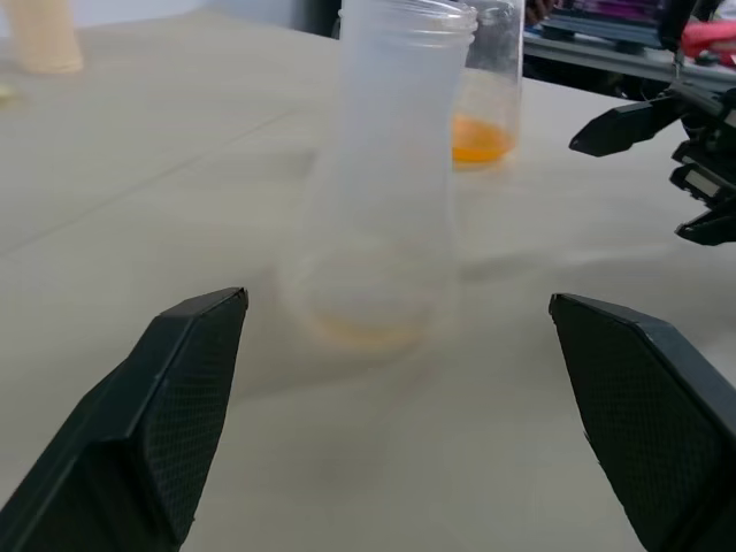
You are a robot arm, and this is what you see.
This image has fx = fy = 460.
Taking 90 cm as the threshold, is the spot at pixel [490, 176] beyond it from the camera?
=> no
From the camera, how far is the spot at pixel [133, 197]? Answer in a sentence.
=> That's 29.9 cm.
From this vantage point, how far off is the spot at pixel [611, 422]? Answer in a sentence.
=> It's about 7.6 cm away.
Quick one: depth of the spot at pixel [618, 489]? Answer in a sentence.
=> It's 7.5 cm away.
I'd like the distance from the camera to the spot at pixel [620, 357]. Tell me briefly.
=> Around 7.5 cm.
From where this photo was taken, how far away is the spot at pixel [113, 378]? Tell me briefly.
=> About 6.2 cm from the camera.
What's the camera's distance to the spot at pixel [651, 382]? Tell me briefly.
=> Roughly 6.7 cm.
